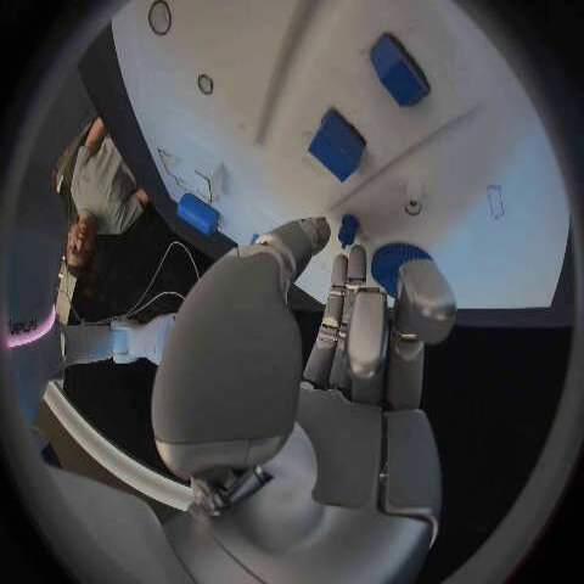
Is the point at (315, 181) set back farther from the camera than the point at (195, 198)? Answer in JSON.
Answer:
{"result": false}
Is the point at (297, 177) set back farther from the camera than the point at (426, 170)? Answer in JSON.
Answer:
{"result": true}
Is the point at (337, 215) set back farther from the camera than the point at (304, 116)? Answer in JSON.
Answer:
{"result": true}
